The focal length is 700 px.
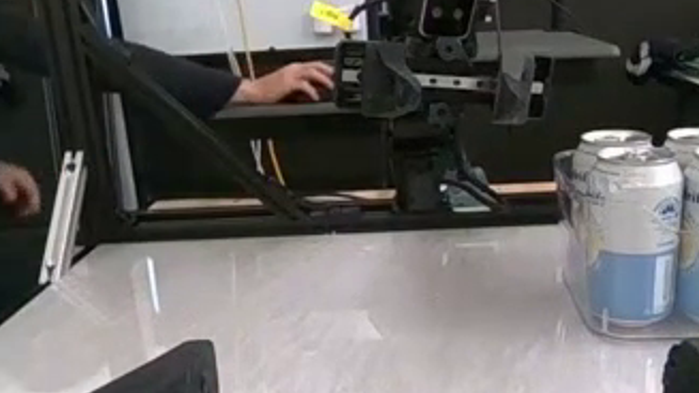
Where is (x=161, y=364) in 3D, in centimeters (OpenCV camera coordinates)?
(-2.6, 2.3, 9.5)

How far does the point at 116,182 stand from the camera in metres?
0.800

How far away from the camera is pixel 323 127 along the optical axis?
4.611 feet

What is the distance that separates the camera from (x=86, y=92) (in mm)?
755

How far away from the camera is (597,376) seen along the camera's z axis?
43.6 centimetres

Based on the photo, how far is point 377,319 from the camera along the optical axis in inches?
21.35

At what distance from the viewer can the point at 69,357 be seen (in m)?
0.517

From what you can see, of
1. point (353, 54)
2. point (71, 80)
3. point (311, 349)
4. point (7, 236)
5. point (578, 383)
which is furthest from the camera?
point (7, 236)

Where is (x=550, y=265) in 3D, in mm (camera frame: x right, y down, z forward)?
(182, 63, 617)

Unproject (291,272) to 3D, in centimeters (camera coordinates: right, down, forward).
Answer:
(-5.3, 7.2, 65.0)

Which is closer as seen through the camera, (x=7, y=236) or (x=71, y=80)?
(x=71, y=80)

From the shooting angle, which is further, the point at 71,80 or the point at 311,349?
the point at 71,80

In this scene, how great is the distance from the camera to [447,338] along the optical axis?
0.502m

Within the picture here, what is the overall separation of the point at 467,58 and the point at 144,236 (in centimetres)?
41.8

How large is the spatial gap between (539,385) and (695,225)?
165 mm

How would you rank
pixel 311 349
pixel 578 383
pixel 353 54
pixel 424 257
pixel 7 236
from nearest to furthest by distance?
pixel 578 383 < pixel 311 349 < pixel 353 54 < pixel 424 257 < pixel 7 236

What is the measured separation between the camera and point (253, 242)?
738 millimetres

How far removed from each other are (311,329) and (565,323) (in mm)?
193

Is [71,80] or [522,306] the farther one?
[71,80]

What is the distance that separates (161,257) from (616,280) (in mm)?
445

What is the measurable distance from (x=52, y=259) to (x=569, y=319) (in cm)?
49.8

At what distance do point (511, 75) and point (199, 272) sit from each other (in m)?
0.339

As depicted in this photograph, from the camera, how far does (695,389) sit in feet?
0.305
